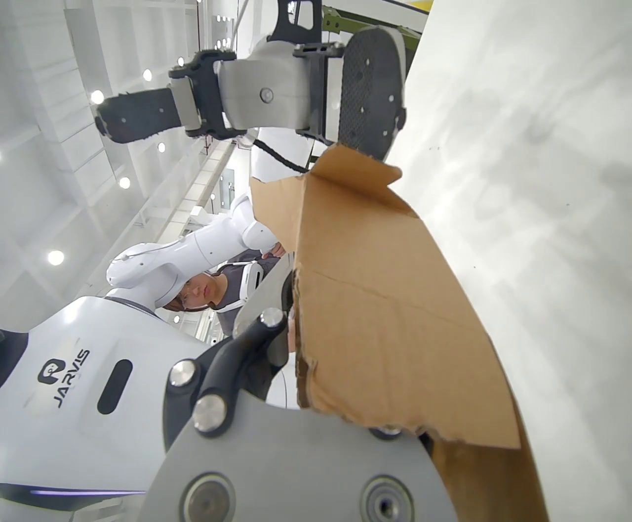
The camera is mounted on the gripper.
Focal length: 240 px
true distance the spot at pixel (x=153, y=372) to the spot at pixel (x=529, y=204):
51.3 cm.
camera-to-spot at pixel (x=380, y=70) distance:
10.2 cm.
point-to-point distance the spot at pixel (x=380, y=70)–the spot at pixel (x=96, y=189):
557.8 cm.
the spot at pixel (x=162, y=143) camera range:
542.2 cm.
